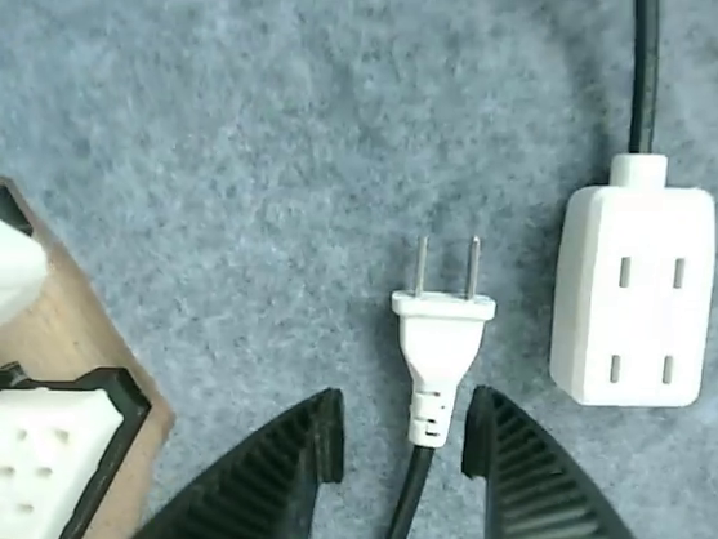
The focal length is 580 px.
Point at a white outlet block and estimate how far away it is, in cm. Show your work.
Position in the image: (632, 294)
Endpoints: (625, 405), (644, 154)
Size in pixels = √((644 - 625)² + (405 - 154)²) = 252 px
Real size ≈ 6.0 cm
Distance = focal length × real size / size in pixels = 580 × 6.0 / 252 = 13.8 cm
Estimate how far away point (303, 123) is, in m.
0.16
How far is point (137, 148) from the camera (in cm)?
15.6
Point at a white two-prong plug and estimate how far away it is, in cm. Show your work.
Position in the image: (441, 335)
Endpoints: (401, 346), (482, 336)
Size in pixels = √((482 - 401)² + (346 - 336)²) = 82 px
Real size ≈ 2.2 cm
Distance = focal length × real size / size in pixels = 580 × 2.2 / 82 = 15.6 cm
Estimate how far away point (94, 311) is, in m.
0.16
